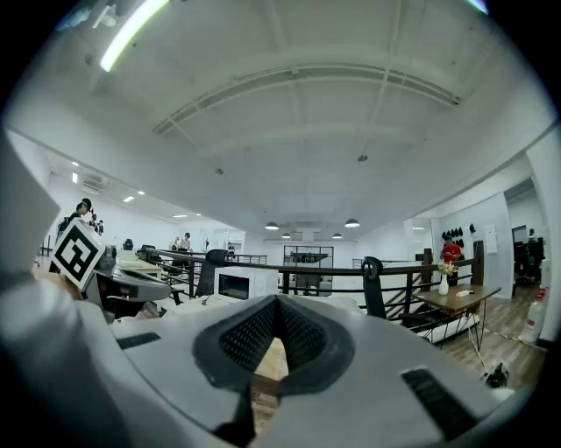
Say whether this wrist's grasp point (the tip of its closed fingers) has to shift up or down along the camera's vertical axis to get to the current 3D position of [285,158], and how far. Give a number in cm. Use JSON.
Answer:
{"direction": "up", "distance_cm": 182.1}

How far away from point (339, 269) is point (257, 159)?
312.2 cm

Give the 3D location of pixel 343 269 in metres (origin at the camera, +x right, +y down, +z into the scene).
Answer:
(0.651, 0.416, 1.277)

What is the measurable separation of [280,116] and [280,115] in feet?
0.064

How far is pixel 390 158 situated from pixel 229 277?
164.02 inches

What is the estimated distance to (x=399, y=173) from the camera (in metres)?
2.725

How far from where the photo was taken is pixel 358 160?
2.149m

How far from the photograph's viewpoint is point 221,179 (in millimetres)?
3501

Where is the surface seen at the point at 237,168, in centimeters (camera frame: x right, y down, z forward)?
(-118.4, -169.2, 339.9)

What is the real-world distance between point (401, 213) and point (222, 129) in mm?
5062

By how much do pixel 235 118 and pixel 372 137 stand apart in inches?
112.29

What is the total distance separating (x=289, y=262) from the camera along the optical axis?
25.749ft

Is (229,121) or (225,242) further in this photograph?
(225,242)

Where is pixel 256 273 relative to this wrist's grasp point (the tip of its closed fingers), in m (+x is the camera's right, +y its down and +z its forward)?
(-0.158, 0.248, 0.761)

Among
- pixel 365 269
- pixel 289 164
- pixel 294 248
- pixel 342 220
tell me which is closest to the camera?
pixel 365 269

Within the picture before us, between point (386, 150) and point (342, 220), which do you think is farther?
point (342, 220)

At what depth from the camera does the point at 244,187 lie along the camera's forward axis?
13.870 feet

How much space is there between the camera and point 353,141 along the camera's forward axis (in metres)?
2.387

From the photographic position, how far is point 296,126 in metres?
2.249

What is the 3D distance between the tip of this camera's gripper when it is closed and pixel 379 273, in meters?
0.983

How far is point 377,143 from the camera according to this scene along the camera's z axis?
7.442 feet

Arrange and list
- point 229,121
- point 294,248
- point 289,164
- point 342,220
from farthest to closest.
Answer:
point 294,248
point 342,220
point 289,164
point 229,121

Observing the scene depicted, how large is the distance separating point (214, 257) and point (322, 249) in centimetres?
720.3

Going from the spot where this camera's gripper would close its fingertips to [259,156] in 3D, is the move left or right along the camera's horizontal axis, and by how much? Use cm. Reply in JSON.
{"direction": "left", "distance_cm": 50.6}

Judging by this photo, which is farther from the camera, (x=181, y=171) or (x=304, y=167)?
(x=304, y=167)

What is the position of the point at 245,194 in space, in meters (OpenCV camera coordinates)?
(-1.254, -1.247, 4.611)

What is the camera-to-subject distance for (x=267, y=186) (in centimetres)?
423.1
